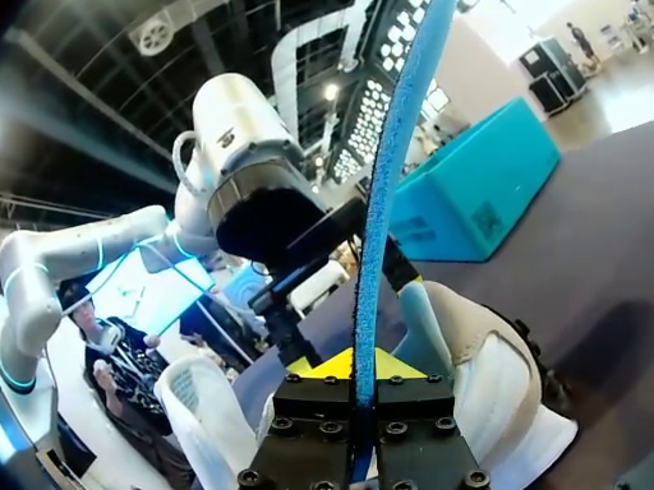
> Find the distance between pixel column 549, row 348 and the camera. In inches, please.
5.2 inches
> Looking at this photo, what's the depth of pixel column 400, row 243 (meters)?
0.532 meters
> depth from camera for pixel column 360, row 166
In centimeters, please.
722.7 centimeters
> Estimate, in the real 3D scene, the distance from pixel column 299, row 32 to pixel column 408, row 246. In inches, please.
247.4 inches
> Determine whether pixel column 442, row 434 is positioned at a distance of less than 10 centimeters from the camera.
yes
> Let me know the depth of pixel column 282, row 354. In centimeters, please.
20.2 centimeters
